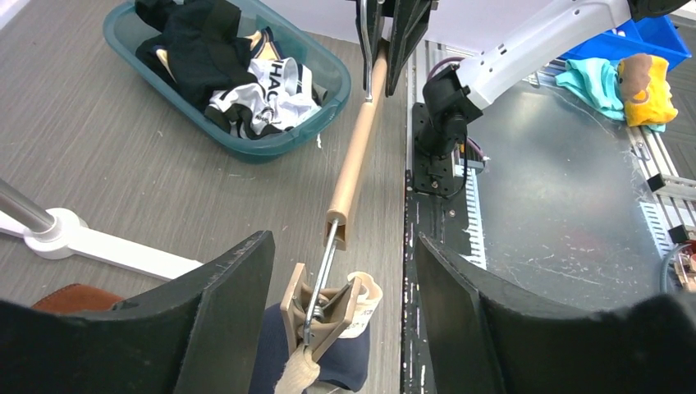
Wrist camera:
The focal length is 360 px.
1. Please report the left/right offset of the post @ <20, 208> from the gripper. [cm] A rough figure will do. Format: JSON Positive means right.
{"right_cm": -33}
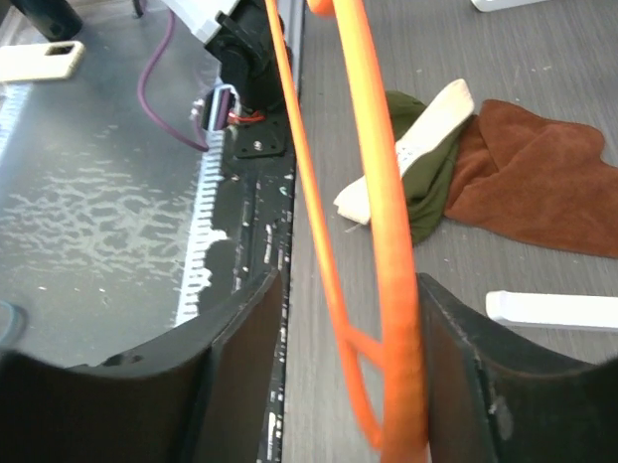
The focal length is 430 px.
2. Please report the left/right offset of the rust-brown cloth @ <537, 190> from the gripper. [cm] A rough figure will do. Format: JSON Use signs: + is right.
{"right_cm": 19}
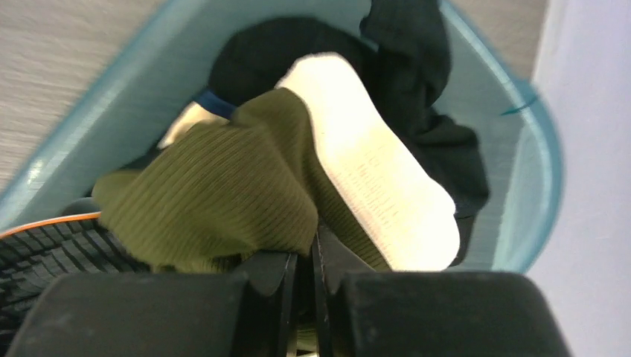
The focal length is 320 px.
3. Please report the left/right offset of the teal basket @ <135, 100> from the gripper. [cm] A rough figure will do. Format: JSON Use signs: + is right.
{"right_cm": -8}
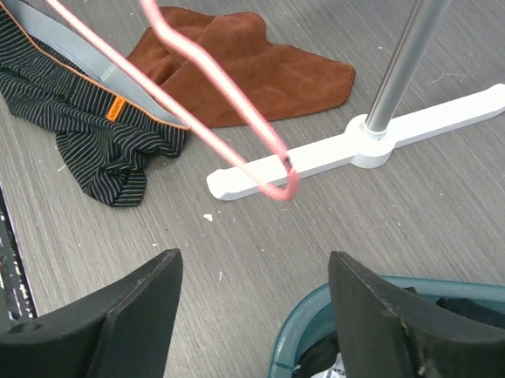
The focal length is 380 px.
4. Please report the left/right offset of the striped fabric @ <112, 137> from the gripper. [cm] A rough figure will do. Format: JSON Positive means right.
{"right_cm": -15}
